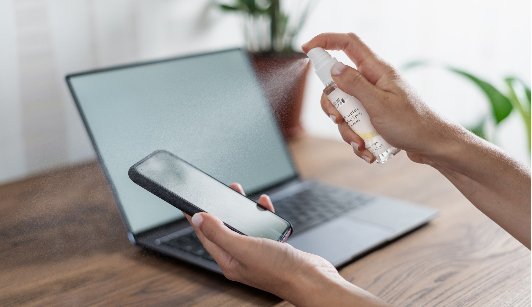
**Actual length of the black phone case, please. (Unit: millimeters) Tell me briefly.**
It comes to about 143mm.

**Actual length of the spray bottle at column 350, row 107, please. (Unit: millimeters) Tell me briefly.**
It comes to about 116mm.

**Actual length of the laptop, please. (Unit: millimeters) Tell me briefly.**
It comes to about 377mm.

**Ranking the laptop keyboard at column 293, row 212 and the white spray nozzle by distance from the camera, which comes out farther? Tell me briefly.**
It would be the laptop keyboard.

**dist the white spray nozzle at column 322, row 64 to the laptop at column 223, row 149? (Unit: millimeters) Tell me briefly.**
I'd say 128mm.

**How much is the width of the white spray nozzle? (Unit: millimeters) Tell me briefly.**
About 20mm.

